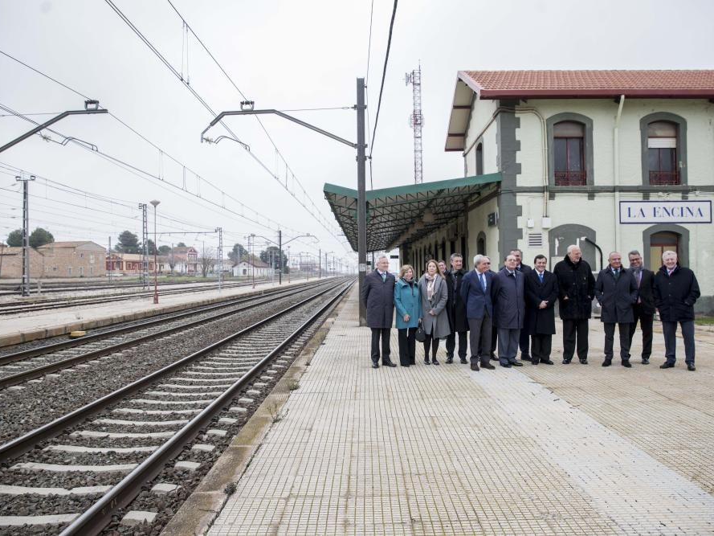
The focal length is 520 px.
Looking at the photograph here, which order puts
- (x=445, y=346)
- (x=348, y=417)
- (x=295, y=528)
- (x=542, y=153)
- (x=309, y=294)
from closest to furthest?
(x=295, y=528)
(x=348, y=417)
(x=445, y=346)
(x=542, y=153)
(x=309, y=294)

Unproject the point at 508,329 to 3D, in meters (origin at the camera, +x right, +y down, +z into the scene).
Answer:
(2.31, 0.93, 7.88)

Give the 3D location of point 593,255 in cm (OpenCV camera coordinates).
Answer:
(706, -36, 1541)

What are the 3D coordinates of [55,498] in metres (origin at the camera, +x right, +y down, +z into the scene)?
(-2.07, 1.58, 3.56)

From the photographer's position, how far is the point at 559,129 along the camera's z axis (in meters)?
15.7

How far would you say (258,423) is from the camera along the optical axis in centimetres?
496

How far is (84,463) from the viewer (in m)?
4.24

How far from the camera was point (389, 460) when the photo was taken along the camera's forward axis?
13.1 feet

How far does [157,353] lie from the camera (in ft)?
32.9

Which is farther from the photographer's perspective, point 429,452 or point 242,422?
point 242,422

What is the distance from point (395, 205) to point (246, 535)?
14.3 meters

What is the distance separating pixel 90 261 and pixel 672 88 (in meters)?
81.0

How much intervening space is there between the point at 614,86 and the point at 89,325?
1674 centimetres

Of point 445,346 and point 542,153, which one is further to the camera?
point 542,153

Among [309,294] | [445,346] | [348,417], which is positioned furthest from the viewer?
[309,294]

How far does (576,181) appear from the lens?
1565 centimetres

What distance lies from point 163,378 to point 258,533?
507cm

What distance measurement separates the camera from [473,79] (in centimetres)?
1622

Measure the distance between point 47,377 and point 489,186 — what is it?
13.0 m

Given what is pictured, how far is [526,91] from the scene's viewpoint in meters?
14.8

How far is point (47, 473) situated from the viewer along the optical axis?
13.1 ft

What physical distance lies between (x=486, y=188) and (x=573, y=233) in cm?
301

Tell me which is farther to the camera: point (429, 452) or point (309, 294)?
point (309, 294)
